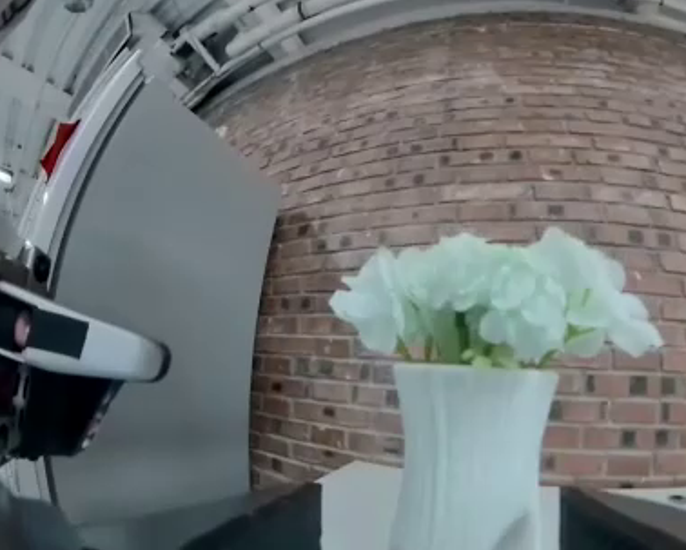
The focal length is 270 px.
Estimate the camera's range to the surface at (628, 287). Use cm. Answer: 38.6 cm
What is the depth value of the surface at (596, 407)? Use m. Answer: 0.343 m
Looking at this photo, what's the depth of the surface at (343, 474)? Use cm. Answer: 50.6 cm
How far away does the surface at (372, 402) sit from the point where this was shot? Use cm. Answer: 60.5 cm
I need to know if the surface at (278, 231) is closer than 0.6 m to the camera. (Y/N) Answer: N
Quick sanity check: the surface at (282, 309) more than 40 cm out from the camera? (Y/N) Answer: Y
